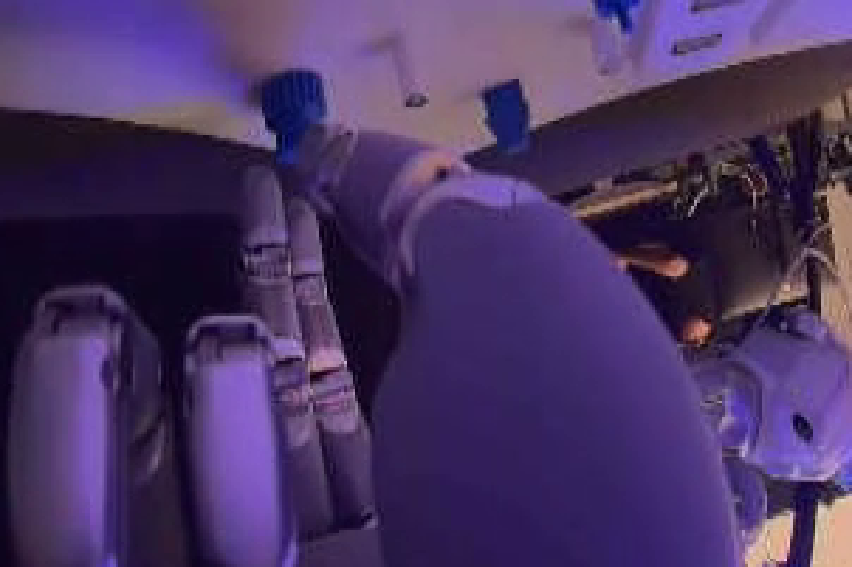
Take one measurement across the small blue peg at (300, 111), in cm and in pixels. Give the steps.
Physical size ≈ 2.1 cm
Edges: (265, 124), (326, 102)
Apparent size = √((326 − 265)² + (124 − 102)²) = 65 px
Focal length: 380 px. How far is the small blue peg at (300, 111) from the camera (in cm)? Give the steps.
Depth = focal length × physical size / apparent size = 380 × 2.1 / 65 = 12.3 cm
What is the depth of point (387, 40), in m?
0.111
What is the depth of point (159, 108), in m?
0.104
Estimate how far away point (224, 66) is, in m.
0.098
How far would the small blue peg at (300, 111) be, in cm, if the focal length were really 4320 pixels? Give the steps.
Depth = focal length × physical size / apparent size = 4320 × 2.1 / 65 = 139.6 cm
